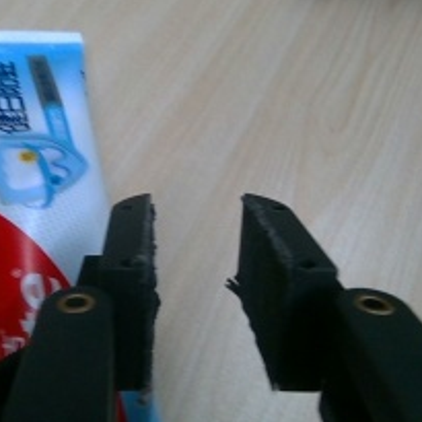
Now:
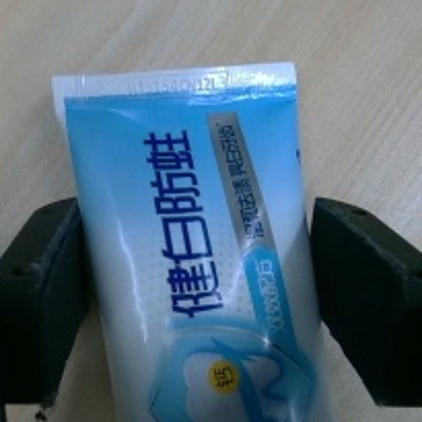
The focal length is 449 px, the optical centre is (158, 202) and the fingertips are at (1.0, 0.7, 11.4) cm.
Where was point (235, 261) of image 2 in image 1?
[39, 113]
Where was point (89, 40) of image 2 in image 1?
out of view
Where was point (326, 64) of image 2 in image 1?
[104, 40]
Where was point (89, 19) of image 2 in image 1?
out of view
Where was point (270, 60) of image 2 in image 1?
[66, 31]
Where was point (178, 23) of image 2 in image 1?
[11, 18]
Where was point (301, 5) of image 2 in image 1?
[89, 11]
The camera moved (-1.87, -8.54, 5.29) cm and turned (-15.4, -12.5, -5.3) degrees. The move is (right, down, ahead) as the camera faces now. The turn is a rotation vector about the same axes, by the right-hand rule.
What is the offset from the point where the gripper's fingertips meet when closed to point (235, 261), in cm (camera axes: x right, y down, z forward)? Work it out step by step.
Same point in image 1: (39, 113)
Lens distortion: small
Without the rotation = (39, 113) rotated by (15.4, 12.5, 5.3) degrees = (149, -25)
Parallax in y = -25 - 261 = -286 px
Pixels from centre = -25 - 202 = -227 px
Depth = (focal length * move down - pixels from centre * move ahead) / parallax = (449 * (-8.54) - (-227) * 5.29) / (-286) = (-3834.46 - (-1200.83)) / (-286) = -2633.63 / (-286) = 9.2 cm
Right of the camera = (x - centre x) * depth / focal length = (235 - 158) * 9.2 / 449 = 1.6 cm
Down from the camera = (y - centre y) * depth / focal length = (261 - 202) * 9.2 / 449 = 1.2 cm
From the fingertips = (right, down, depth) - fingertips = (1.6, 1.2, 9.2) - (1.0, 0.7, 11.4) = (0.6, 0.5, -2.2) cm
Between the fingers? yes
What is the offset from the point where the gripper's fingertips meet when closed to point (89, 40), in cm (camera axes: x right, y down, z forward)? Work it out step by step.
Same point in image 1: out of view, so can't triangulate
Depth ~ 12.0 cm
Right of the camera = (x - centre x) * depth / focal length = (89 - 158) * 12.0 / 449 = -1.8 cm
Down from the camera = (y - centre y) * depth / focal length = (40 - 202) * 12.0 / 449 = -4.3 cm
From the fingertips = (right, down, depth) - fingertips = (-1.8, -4.3, 12.0) - (1.0, 0.7, 11.4) = (-2.8, -5.0, 0.6) cm
Between the fingers? no
